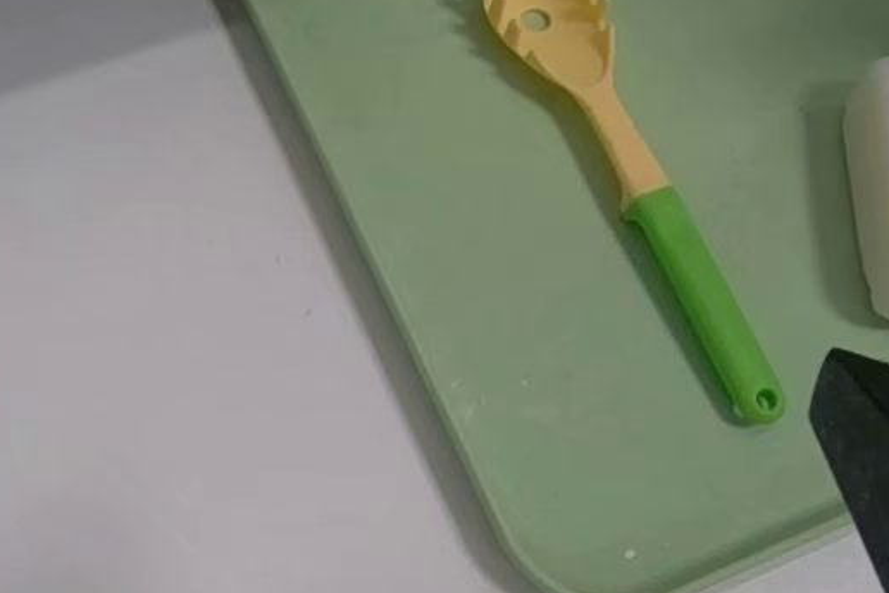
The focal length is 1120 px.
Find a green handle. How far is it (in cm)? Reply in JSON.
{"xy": [653, 212], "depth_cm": 32.8}
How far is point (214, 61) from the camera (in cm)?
35.6
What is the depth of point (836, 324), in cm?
33.4
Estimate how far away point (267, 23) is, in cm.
34.9
